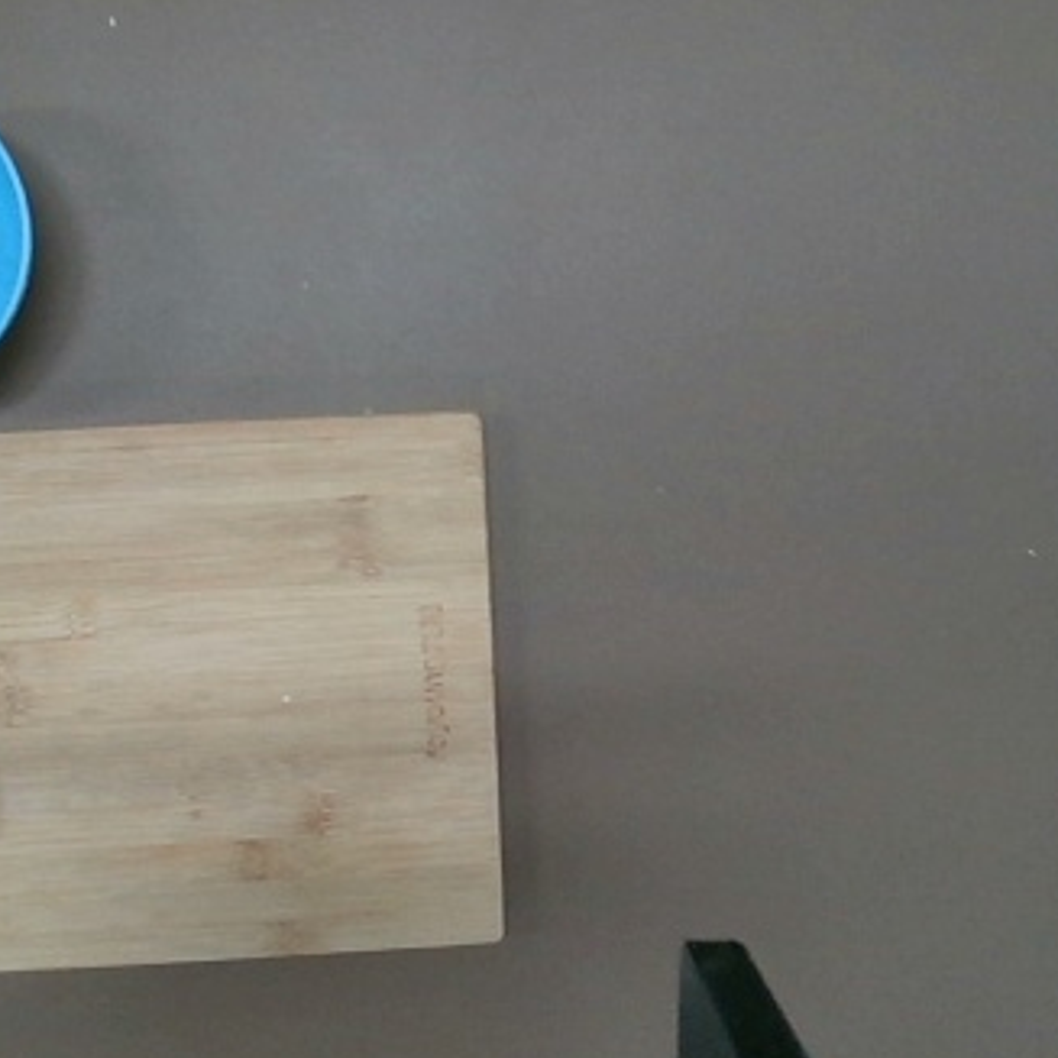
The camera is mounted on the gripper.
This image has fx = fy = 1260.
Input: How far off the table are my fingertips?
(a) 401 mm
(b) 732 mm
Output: a
